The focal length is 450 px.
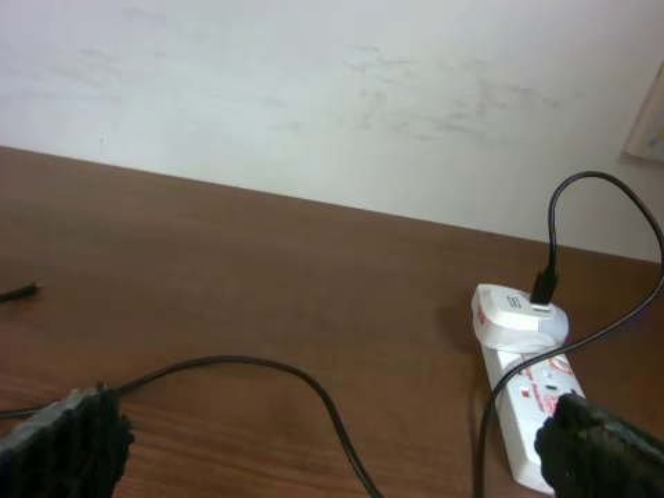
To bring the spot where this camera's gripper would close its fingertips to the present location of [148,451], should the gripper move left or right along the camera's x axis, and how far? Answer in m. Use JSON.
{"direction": "left", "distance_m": 0.110}

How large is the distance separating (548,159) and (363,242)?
271mm

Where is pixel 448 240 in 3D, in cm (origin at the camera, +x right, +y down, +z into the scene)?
(15.4, -1.2, 58.8)

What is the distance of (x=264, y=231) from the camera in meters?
0.532

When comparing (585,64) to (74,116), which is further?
(74,116)

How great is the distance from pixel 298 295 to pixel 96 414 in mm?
346

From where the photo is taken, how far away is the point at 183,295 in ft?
1.328

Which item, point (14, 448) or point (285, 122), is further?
point (285, 122)

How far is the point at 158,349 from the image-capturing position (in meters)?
0.342

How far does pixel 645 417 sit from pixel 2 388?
47.0 centimetres

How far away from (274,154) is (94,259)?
272 mm

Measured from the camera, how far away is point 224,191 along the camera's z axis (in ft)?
2.024

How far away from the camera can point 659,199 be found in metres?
0.589

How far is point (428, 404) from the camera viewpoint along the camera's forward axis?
33.2cm

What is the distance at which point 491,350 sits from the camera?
0.362m

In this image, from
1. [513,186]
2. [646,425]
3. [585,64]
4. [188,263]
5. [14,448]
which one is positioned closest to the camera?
[14,448]

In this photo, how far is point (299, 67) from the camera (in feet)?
1.834

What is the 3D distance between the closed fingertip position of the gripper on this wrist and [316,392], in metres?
0.242

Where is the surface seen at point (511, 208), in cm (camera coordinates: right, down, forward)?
(24.7, -5.6, 61.4)

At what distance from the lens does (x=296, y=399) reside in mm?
318

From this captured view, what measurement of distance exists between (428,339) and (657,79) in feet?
1.408

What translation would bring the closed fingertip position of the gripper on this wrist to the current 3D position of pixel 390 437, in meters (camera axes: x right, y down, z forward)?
(0.038, 0.093, 0.206)

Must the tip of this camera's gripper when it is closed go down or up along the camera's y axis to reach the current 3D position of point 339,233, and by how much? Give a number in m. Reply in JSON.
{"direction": "up", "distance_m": 0.054}

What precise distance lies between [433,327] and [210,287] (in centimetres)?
21.1

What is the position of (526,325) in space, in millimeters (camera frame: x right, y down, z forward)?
(152, 60, 348)

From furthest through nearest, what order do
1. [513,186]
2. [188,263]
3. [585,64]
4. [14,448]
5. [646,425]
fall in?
[513,186]
[585,64]
[188,263]
[646,425]
[14,448]

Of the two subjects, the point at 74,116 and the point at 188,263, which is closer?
the point at 188,263
